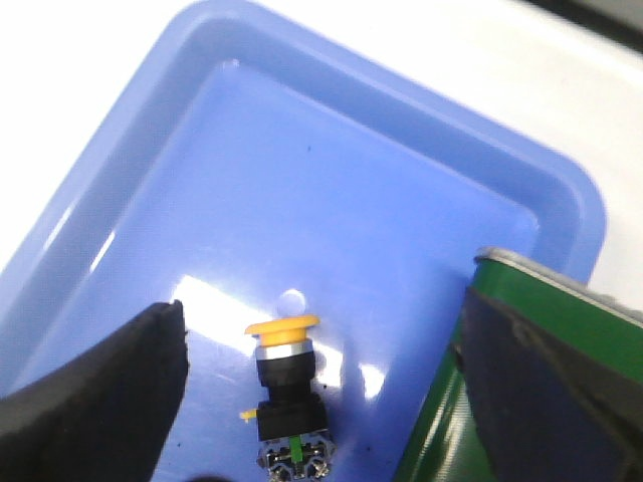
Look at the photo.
[request] Along the viewing direction, how far away is the button located at (x=288, y=397), in centimeters?
[reply] 22.8
[request] Please identify which of the point at (x=100, y=80) and the point at (x=5, y=366) is nearest the camera.
[reply] point at (x=5, y=366)
[request] I need the actual distance from the button located at (x=288, y=397) to the blue tray located at (x=422, y=121), not the on-screen one. Report lengths in centimeters.
[reply] 16.0
[request] what depth is the point at (x=557, y=105) at
Report lengths in centimeters.
[reply] 30.8
[request] Estimate the distance from the camera to the blue tray located at (x=422, y=121). Report lengths in centimeters.
[reply] 27.4
